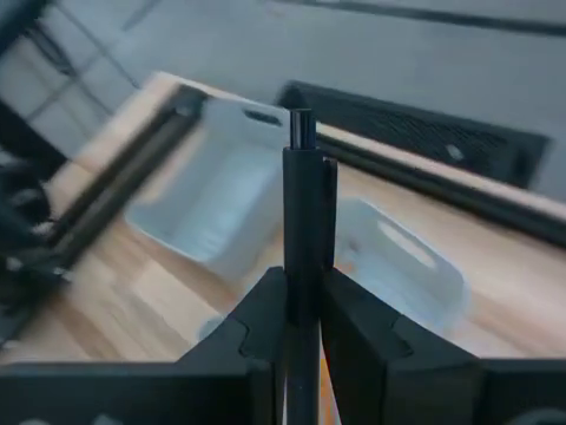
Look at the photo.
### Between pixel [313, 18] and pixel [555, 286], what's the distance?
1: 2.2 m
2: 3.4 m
1

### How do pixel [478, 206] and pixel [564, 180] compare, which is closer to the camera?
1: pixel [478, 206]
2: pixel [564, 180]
1

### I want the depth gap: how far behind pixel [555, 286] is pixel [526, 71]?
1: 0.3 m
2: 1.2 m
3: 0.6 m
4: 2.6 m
2

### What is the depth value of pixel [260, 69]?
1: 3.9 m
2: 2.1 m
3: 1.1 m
2

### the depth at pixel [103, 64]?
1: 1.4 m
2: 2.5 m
2

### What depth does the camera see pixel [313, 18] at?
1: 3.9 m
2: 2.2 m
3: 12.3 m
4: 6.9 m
2

